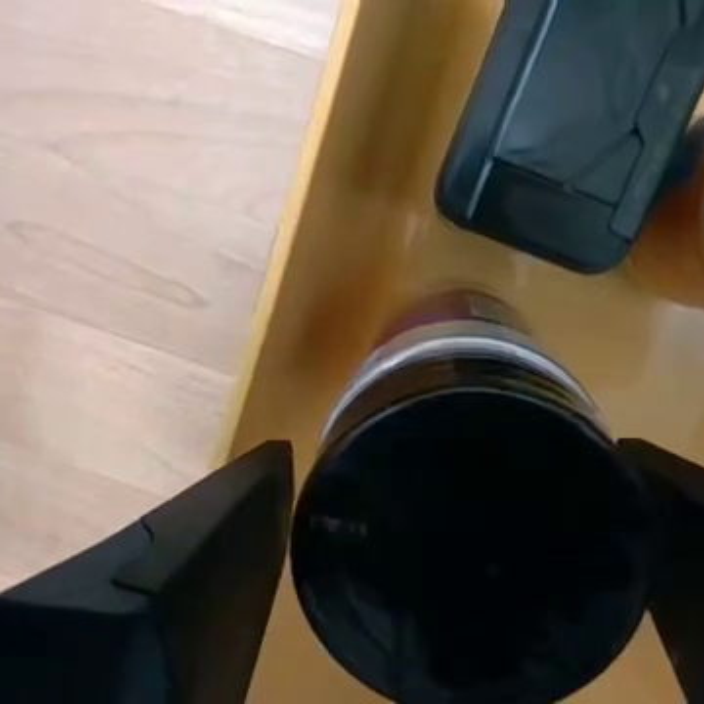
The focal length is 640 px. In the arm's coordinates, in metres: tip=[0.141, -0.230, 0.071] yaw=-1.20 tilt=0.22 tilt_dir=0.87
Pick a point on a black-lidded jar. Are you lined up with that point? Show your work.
Black-lidded jar: at (466, 513)
Going straight down, the gripper lands at: (454, 463)
Gap right in the image ≈ 0.002 m
Gap up in the image ≈ 0.005 m, ignoring height (the point only appears below the landing spot because of the viewpoint)
Image right, in the arm's axes = (cos(yaw), sin(yaw)) = (cos(-1.20), sin(-1.20)) = (0.362, -0.932)
Image up, in the arm's axes = (-sin(yaw), cos(yaw)) = (0.932, 0.362)
Move = gap right · image right + gap up · image up = 0.002 · (0.362, -0.932) + 0.005 · (0.932, 0.362) = (0.005, 0.000) m
Target = tip + move = (0.141, -0.230) + (0.005, 0.000) = (0.146, -0.230) m
Length of the move = √(0.005² + 0.000²) = 0.005 m
Lined up (within 0.02 m)? 0.005 < 0.02, so yes
